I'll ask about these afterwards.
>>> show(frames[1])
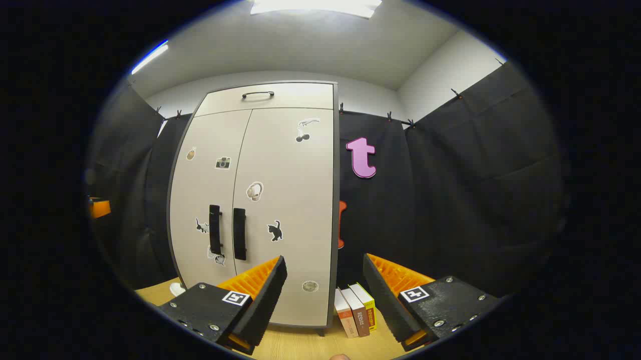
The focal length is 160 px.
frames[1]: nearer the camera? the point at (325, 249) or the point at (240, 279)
point at (240, 279)
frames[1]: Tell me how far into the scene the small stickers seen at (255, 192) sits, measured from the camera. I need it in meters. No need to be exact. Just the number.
0.41
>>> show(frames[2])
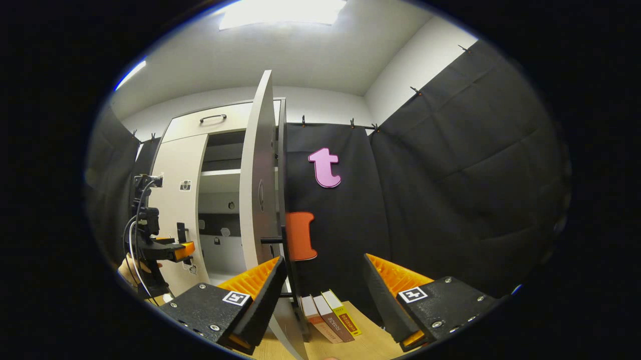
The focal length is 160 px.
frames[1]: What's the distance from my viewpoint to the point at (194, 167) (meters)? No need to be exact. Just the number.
0.41
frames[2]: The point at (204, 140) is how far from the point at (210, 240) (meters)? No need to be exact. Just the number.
0.57
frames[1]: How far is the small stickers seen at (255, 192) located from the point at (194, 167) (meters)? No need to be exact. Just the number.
0.26
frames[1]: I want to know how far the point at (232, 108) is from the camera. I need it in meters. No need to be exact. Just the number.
0.46
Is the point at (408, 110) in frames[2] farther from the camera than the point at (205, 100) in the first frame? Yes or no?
yes
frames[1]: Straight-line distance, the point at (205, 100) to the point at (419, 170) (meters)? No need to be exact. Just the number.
1.38
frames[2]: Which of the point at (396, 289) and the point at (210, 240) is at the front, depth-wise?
point at (396, 289)
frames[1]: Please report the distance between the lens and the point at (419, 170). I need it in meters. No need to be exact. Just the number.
1.04
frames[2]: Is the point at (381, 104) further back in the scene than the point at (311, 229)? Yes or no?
yes
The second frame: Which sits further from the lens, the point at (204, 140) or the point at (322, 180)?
point at (322, 180)
